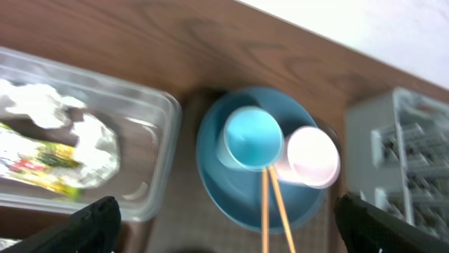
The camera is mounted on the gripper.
Which piece, left or right, would the crinkled foil wrapper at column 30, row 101 land in if the picture were sliced top to bottom at a point between the cup and the crinkled foil wrapper? Answer: left
Were the crinkled foil wrapper swapped with the cup, would the crinkled foil wrapper move toward the left side of the frame? Answer: no
Suppose the wrist-camera picture is spun 180 degrees. Of the cup or the crinkled foil wrapper, which ends up closer to the image's top? Answer: the cup
